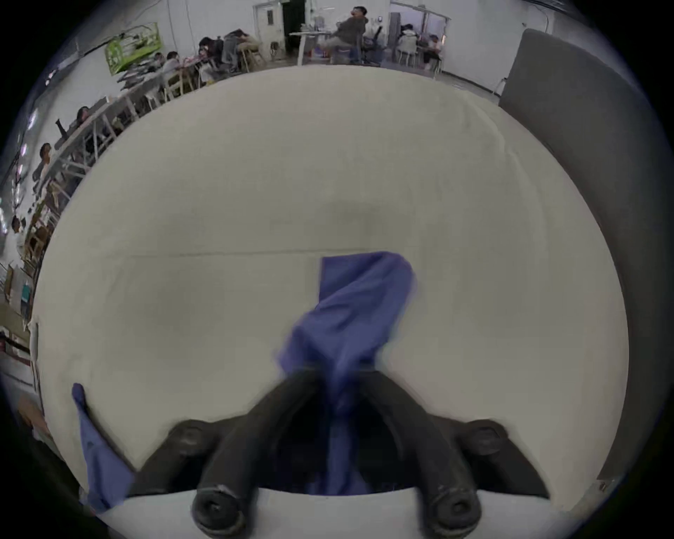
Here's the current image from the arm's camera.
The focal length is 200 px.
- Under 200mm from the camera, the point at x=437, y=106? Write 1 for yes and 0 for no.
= 0
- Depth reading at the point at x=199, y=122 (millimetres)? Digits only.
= 265
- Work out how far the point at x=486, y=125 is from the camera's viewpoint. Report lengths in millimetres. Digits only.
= 290
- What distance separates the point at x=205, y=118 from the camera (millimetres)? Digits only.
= 271
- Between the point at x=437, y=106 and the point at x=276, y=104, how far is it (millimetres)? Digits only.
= 331
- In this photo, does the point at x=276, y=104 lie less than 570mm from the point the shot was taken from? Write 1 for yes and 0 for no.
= 1
